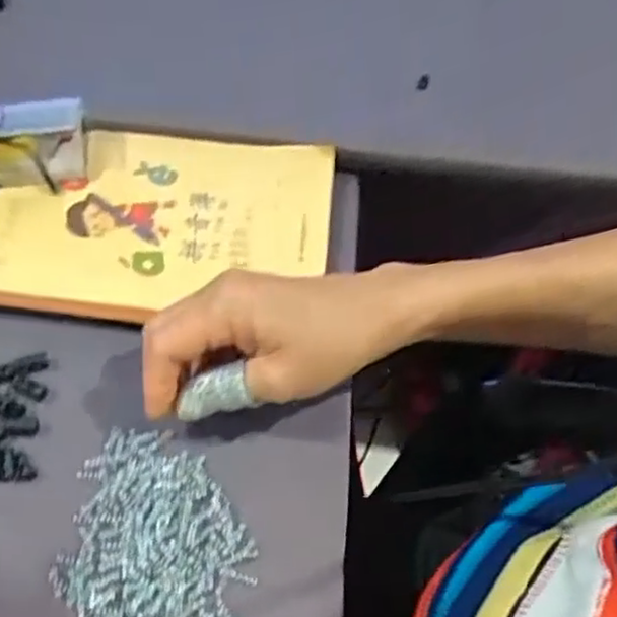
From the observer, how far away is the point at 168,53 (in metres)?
0.78

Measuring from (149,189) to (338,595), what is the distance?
26.8cm

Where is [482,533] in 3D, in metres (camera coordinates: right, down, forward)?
(0.095, 0.127, 0.398)

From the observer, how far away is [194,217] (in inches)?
17.05

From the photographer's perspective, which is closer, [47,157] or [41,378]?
[41,378]

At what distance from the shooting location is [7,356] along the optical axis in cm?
37.3

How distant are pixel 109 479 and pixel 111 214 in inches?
6.65

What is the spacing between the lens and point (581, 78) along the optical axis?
729mm

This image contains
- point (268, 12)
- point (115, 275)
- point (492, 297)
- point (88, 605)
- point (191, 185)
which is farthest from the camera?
point (268, 12)

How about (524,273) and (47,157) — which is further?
(47,157)

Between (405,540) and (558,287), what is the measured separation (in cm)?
16.6

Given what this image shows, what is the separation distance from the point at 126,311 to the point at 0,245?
90mm

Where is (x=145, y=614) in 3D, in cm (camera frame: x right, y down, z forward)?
(-7.5, 14.0, 30.0)

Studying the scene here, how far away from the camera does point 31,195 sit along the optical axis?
0.43 metres

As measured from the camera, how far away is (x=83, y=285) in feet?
1.29

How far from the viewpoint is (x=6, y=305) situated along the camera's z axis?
15.08 inches

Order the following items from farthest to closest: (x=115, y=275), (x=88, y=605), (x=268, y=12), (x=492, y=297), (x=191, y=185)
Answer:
(x=268, y=12), (x=191, y=185), (x=115, y=275), (x=492, y=297), (x=88, y=605)

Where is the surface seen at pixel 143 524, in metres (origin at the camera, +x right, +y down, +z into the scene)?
(-0.081, 0.105, 0.323)

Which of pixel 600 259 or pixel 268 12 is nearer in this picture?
pixel 600 259

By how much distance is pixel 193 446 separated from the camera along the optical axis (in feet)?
1.17

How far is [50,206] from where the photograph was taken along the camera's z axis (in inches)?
16.57

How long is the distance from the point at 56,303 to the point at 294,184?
6.61 inches

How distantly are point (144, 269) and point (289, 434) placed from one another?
13.0cm
